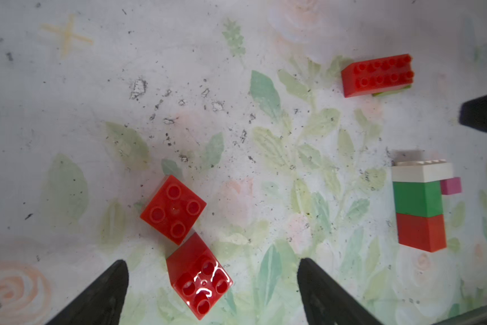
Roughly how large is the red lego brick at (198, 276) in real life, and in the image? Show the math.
Actual size ≈ 4.6 cm
Edge pixels: (176, 249), (217, 300)
Apparent size = √((217 − 176)² + (300 − 249)²) = 65 px
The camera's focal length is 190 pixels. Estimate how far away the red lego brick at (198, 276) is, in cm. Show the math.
Distance from the camera = focal length × actual size ÷ apparent size = 190 × 4.6 ÷ 65 = 13.4 cm
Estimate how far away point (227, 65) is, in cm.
18.5
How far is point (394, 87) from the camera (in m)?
0.217
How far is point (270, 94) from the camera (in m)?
0.199
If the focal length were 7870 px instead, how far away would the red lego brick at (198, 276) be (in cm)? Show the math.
Distance from the camera = focal length × actual size ÷ apparent size = 7870 × 4.6 ÷ 65 = 557.0 cm
